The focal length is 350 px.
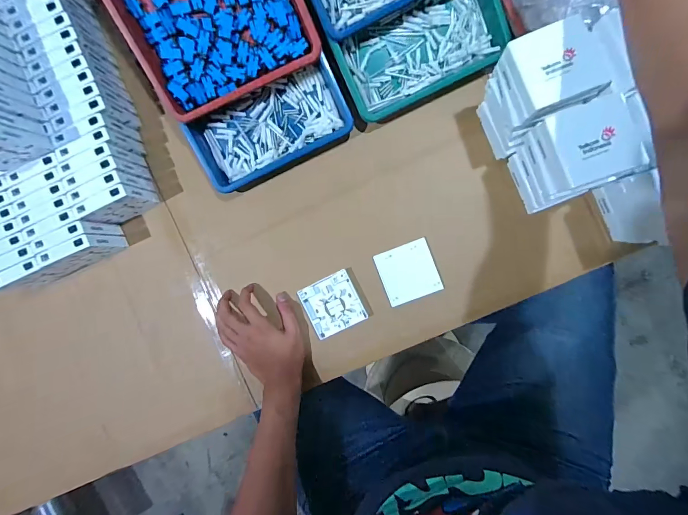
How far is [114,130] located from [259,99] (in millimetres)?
223

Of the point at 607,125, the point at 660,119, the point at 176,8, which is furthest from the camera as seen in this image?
the point at 176,8

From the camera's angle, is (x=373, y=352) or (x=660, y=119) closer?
(x=660, y=119)

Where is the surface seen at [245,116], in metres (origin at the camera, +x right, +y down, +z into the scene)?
(-0.155, -0.223, 0.551)

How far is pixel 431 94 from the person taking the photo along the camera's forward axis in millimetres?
536

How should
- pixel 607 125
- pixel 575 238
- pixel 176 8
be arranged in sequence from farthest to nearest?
pixel 575 238, pixel 176 8, pixel 607 125

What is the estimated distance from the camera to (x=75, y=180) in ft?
1.686

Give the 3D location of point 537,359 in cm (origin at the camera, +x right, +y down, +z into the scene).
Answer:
(29.7, 15.7, 53.7)

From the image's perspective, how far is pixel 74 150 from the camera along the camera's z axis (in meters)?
0.510

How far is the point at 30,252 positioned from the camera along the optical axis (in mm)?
515

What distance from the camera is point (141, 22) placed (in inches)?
18.97

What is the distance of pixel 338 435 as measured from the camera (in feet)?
1.848

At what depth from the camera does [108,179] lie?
1.665ft

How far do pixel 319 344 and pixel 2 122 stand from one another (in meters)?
0.522

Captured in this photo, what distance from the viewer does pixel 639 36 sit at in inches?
11.77

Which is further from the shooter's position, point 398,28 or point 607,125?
point 398,28

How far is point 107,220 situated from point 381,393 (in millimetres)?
771

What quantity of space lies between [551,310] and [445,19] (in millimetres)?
471

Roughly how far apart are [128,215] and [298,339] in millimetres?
352

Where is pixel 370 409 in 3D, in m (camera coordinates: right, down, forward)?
(0.045, 0.262, 0.599)

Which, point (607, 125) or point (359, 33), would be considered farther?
point (359, 33)

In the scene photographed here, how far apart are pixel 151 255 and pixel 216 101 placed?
11.00 inches

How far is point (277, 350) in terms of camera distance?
21.02 inches
